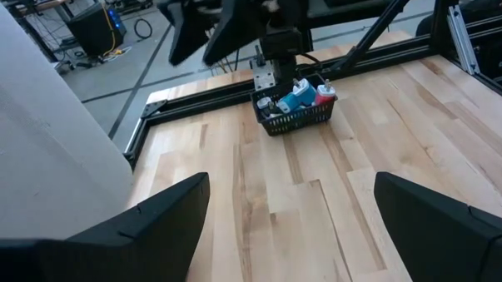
1. my fingertips and the black tray at pixel (296,115), less than 20 cm apart? Return a boolean.
False
